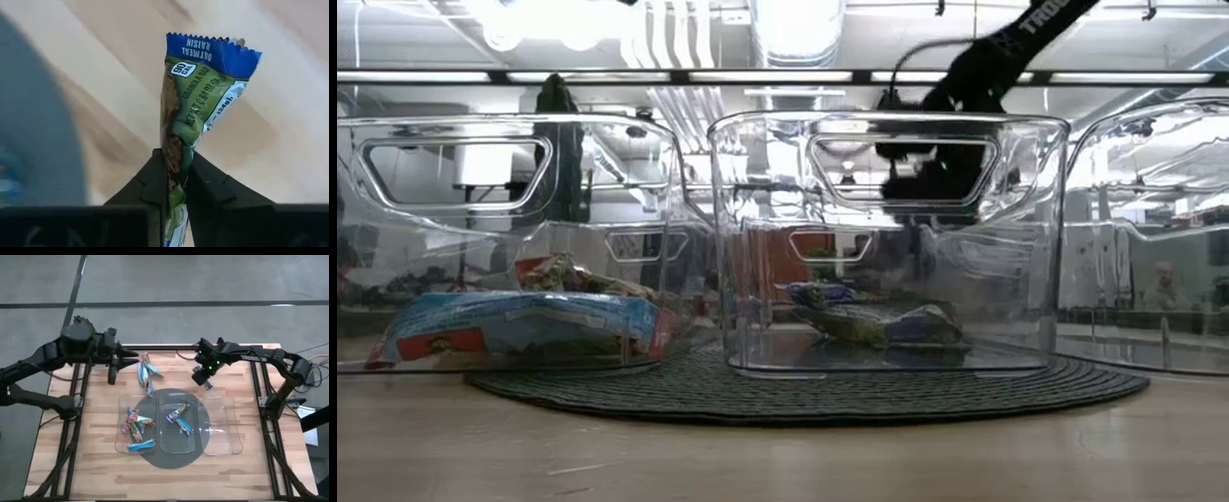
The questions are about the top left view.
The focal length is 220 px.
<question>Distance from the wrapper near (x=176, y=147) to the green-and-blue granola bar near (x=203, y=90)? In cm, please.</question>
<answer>Around 2.4cm, point to point.</answer>
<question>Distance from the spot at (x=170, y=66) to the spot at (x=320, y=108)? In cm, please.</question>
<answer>Around 11.2cm, point to point.</answer>
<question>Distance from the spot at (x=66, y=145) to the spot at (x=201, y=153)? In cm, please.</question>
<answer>Around 10.7cm, point to point.</answer>
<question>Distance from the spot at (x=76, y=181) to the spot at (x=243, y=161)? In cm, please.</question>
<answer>Around 13.1cm, point to point.</answer>
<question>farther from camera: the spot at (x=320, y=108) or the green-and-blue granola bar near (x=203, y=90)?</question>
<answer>I'd go with the spot at (x=320, y=108).</answer>
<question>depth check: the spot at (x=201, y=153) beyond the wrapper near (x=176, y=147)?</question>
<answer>Yes</answer>
